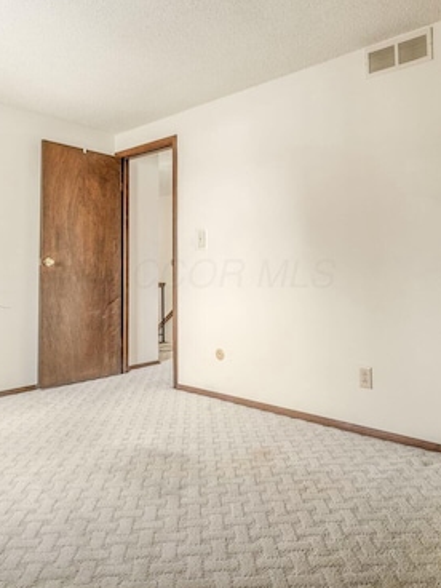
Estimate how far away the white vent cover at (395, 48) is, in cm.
243.9
